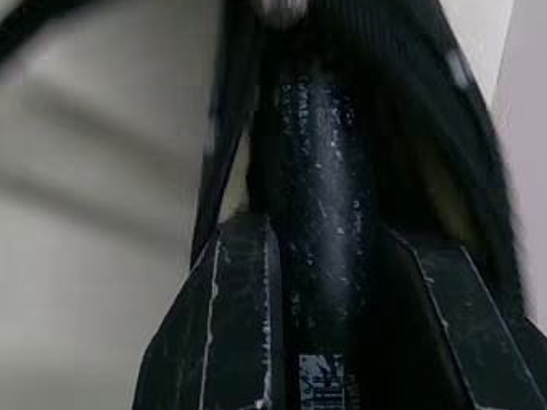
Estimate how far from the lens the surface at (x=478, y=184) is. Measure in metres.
0.090
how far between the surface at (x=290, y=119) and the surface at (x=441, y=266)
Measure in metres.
0.031
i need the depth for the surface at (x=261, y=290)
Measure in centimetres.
7.2
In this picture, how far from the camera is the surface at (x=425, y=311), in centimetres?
7.1
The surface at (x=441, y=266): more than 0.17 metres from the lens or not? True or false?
false
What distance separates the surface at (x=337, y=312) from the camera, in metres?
0.084
